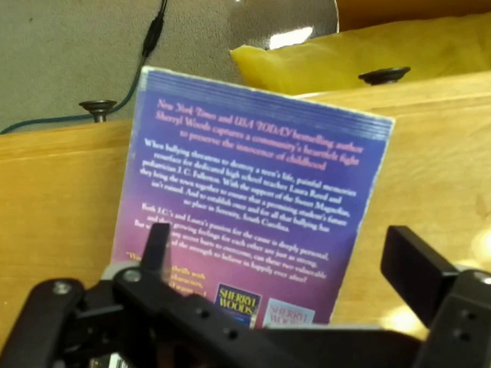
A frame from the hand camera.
Operator: Measure the width of the purple cover at x=254, y=163 from the image. Use inches. Answer in a sentence.
Robot: The width of the purple cover at x=254, y=163 is 4 inches.
Operator: Where along the depth axis is the yellow pillow at x=448, y=46, counting from the camera in inches? Answer in a sentence.
Robot: From the viewpoint of this photo, the yellow pillow at x=448, y=46 is 17 inches away.
